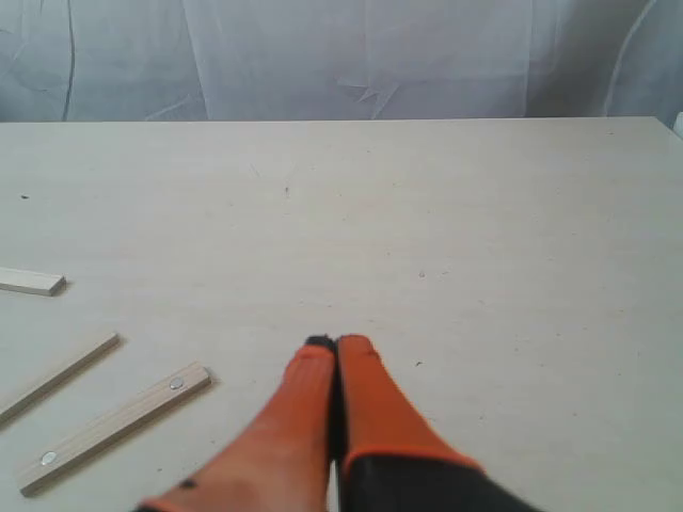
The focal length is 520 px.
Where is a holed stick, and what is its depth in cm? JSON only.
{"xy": [115, 428], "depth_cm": 30.4}
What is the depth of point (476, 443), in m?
0.29
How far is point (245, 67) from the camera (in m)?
0.79
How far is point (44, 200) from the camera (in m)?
0.53
